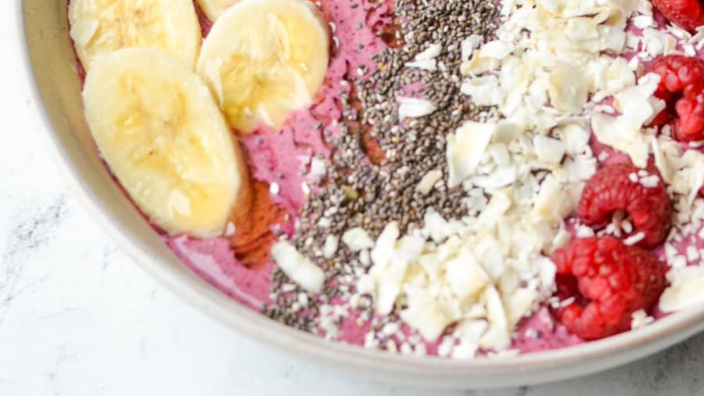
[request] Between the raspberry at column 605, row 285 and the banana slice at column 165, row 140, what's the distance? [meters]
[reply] 0.093 metres.
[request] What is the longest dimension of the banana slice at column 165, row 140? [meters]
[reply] 0.042 metres.
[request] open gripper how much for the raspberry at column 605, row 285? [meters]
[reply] 0.022 metres.
